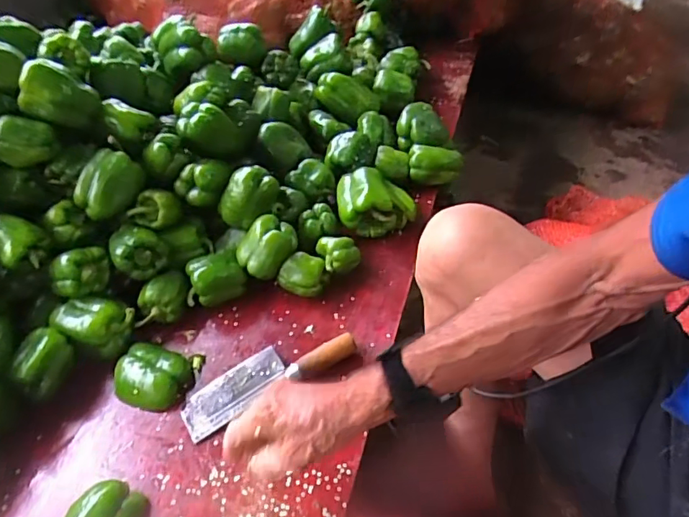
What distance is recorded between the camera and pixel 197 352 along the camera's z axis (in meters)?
0.659

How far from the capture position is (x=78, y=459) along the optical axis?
57.2 centimetres

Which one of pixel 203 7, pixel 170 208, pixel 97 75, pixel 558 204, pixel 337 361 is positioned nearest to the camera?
pixel 337 361

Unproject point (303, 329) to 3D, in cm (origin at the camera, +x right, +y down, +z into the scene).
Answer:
(-5.5, 9.6, 67.2)

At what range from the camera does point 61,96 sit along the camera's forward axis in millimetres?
635

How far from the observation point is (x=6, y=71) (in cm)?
63.7

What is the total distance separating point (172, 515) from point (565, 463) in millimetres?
396

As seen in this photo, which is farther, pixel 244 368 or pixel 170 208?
pixel 170 208

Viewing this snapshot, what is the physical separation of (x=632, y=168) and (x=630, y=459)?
3.568 ft

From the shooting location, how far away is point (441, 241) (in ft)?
1.609

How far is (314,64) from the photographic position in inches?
39.30

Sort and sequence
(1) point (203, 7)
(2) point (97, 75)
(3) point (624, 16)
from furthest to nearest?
1. (3) point (624, 16)
2. (1) point (203, 7)
3. (2) point (97, 75)

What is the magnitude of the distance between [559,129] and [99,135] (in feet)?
3.985

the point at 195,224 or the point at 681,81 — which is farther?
the point at 681,81

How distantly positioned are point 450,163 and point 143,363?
55.9 cm

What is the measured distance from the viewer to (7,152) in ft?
2.042

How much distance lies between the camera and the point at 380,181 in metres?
0.760

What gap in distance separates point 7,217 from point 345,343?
1.466 feet

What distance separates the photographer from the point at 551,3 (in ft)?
4.404

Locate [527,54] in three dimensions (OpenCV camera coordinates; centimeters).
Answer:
(47.8, -53.1, 128.7)

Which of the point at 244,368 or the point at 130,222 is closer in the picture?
the point at 244,368

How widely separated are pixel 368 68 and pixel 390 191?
432mm

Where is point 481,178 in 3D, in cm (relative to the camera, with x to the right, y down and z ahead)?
(36.4, -21.4, 131.2)
